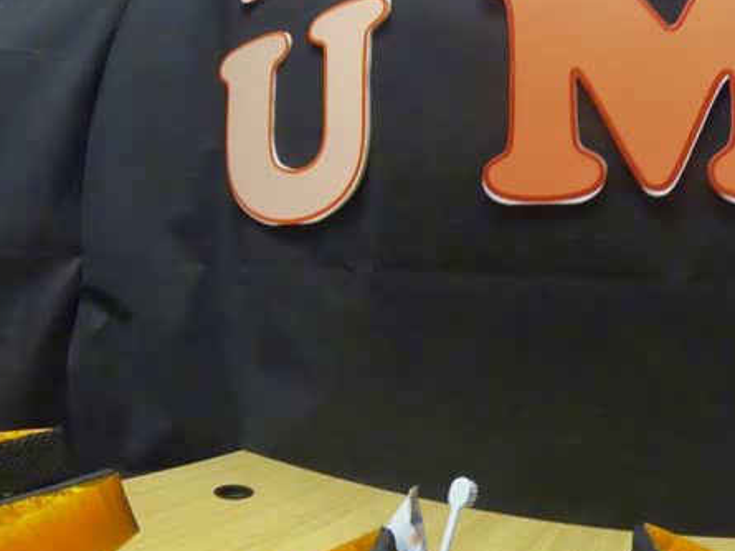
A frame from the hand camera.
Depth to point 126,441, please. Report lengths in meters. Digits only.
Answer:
0.803
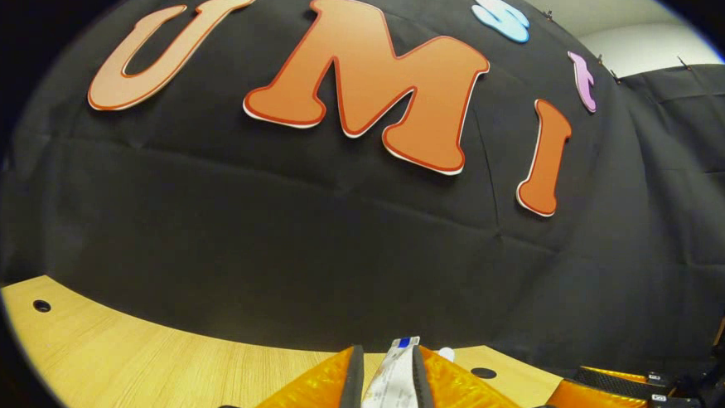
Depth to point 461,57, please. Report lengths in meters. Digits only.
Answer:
0.438
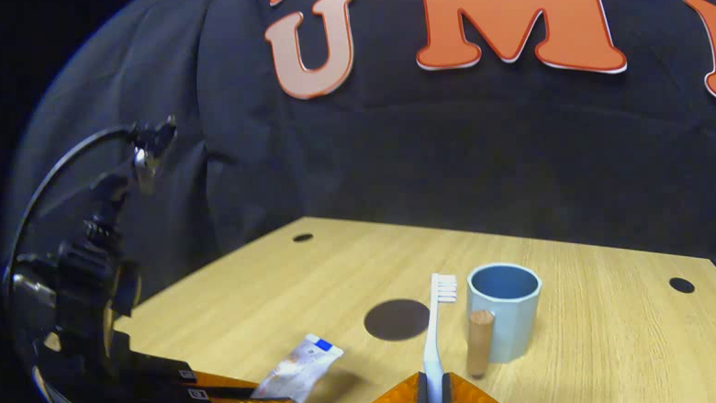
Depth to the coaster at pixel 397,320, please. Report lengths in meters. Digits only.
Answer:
0.362
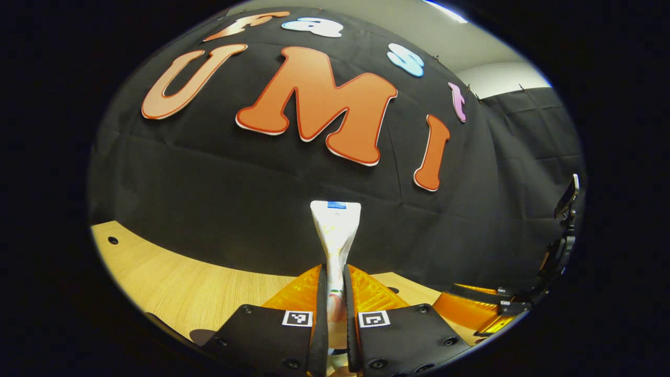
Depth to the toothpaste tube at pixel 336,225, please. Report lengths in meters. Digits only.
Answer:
0.142
